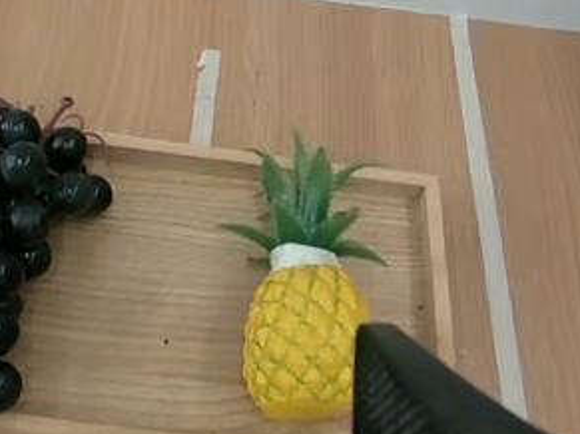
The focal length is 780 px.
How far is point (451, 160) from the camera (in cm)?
45.5
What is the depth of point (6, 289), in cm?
32.8
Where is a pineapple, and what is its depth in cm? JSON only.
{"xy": [307, 311], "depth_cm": 31.9}
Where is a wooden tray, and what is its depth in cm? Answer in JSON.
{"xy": [126, 355], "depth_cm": 36.0}
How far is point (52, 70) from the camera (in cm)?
46.9
